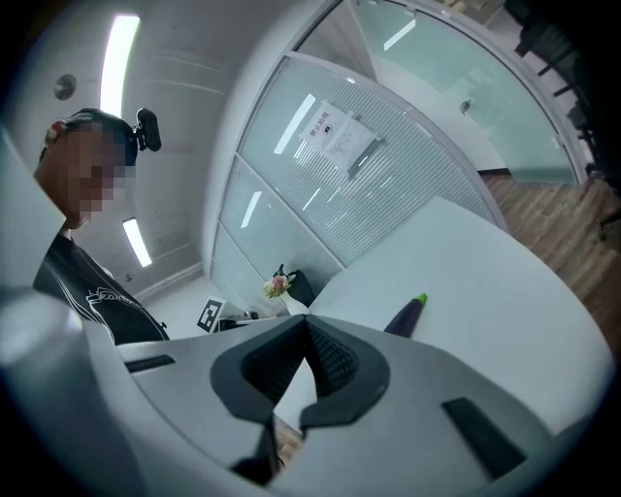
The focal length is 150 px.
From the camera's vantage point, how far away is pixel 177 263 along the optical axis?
9.927 ft

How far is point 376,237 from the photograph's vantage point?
3.318ft

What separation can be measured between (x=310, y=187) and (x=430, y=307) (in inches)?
43.37

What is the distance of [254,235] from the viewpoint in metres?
1.72

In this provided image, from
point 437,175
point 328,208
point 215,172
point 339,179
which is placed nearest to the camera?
point 437,175

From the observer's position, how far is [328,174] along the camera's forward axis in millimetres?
1020

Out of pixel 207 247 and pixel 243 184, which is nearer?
pixel 243 184

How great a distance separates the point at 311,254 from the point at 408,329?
3.853ft

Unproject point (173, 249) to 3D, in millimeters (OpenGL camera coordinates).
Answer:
(-3289, -113, -2781)

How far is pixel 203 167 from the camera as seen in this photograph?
1.81 m

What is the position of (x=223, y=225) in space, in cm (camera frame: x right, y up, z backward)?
(-131.2, 29.8, -204.0)

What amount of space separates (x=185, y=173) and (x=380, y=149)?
3068mm

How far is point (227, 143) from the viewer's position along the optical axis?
1392 mm

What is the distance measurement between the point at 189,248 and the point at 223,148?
2898 mm

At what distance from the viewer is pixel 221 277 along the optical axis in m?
2.83

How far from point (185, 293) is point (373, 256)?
4.12 meters

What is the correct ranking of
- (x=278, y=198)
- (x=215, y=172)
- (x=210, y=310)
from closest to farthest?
(x=210, y=310) < (x=278, y=198) < (x=215, y=172)

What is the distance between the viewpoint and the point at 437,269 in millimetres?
304

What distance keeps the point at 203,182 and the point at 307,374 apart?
2.70m

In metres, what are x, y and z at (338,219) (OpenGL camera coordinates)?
(0.219, 0.198, -1.120)

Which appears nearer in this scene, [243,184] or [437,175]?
[437,175]

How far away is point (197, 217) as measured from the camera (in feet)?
8.06

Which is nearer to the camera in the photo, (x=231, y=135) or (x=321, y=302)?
(x=321, y=302)
